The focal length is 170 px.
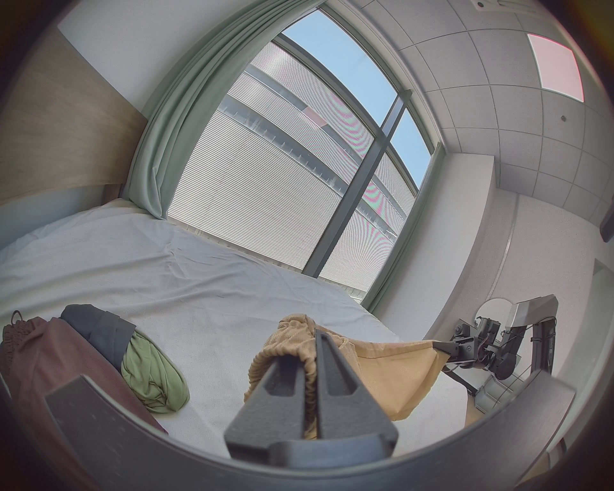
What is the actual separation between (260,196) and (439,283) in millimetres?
2095

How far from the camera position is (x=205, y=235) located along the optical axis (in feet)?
3.418

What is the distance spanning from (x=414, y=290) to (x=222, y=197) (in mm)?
2210

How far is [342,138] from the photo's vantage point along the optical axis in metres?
1.353

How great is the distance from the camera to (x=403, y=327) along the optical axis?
5.538 ft

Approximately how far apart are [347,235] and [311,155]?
0.824 m

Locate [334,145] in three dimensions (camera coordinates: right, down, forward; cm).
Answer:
(24.5, -90.6, 133.8)

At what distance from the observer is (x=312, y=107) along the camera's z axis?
1.116m

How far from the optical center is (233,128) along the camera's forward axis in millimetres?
903

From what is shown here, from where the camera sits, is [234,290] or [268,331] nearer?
[268,331]

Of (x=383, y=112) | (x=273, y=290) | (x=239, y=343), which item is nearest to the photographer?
(x=239, y=343)

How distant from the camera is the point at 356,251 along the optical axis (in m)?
1.759

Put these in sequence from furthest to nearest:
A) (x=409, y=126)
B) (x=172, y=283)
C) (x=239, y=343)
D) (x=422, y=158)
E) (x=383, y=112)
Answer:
(x=422, y=158) → (x=409, y=126) → (x=383, y=112) → (x=172, y=283) → (x=239, y=343)

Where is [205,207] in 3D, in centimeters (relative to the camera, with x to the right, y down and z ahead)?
(-68.1, -25.8, 99.2)

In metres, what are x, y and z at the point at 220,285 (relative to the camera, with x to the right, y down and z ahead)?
(-0.333, 0.155, 0.588)

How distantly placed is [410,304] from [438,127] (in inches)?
97.29

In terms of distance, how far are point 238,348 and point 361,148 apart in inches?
73.05

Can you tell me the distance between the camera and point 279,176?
3.923 ft

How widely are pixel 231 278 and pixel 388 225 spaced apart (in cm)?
188.7

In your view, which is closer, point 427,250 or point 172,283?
point 172,283

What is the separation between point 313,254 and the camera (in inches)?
63.89

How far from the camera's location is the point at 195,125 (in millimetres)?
688

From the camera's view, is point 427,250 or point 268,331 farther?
point 427,250
